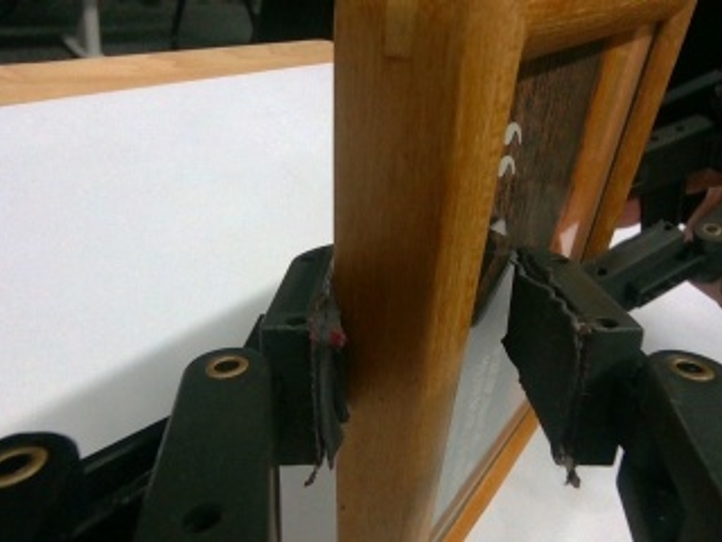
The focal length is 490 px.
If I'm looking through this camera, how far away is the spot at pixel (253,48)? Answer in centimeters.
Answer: Maybe 52.7 cm.
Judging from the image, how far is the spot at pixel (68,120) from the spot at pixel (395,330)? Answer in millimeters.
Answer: It's about 315 mm.
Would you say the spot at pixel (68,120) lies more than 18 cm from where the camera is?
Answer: yes
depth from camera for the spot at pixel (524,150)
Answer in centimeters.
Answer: It's roughly 9.1 cm from the lens.
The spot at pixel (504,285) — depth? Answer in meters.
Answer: I'd say 0.105 m.
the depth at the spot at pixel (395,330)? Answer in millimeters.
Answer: 78 mm or so.
